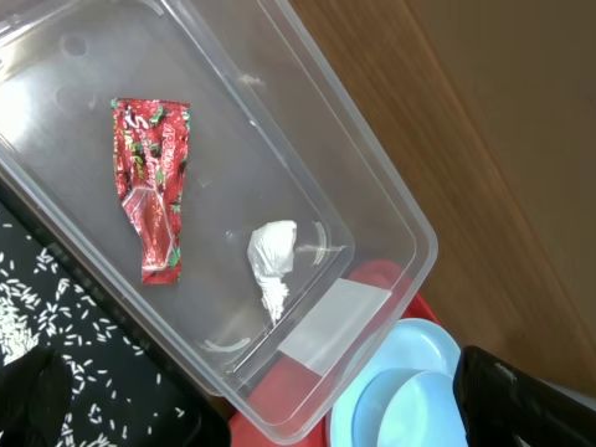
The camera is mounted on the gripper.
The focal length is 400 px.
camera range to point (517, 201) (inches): 21.4
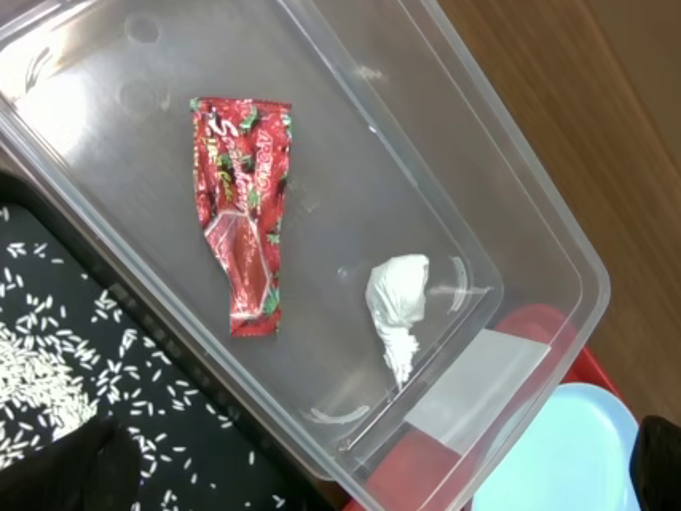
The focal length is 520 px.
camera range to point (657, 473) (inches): 3.2
